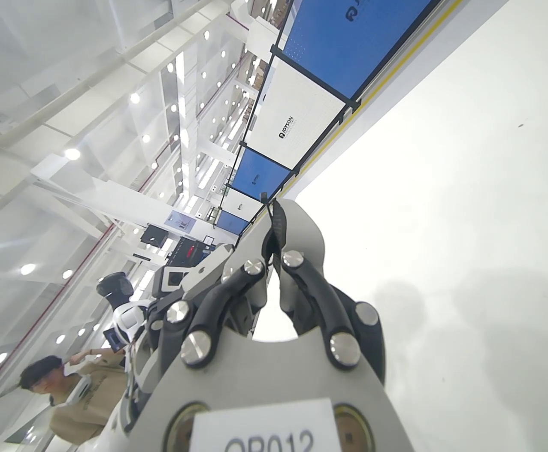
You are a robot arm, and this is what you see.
what is distance of pixel (238, 101) to the camera
(1) 12.18 metres
(2) 5.62 metres
Answer:
2
In the actual world, pixel (238, 101) is how far from pixel (237, 117)?
(1) 1.07 metres
(2) 2.31 metres
(3) 0.50 metres
(4) 0.23 metres
Answer:
3
I'd like the distance from the camera to pixel (112, 257).
(1) 4.75 metres
(2) 7.15 metres
Answer:
1
How far into the scene is pixel (452, 431), counting from the camera?
(1) 0.14 metres
(2) 0.07 metres
(3) 0.28 metres
Answer:
1
Estimate the true distance between pixel (252, 25) and pixel (126, 204).
(1) 7.32 metres
(2) 2.99 metres
(3) 4.68 metres
Answer:
3
How much depth separates pixel (500, 69) from pixel (126, 204)?
(1) 3.22 metres
(2) 1.52 metres
(3) 0.72 metres
(4) 6.83 metres
Answer:
1
How far off is pixel (237, 117) from whoever took this picture?
(1) 3.55 metres
(2) 5.61 metres
Answer:
2
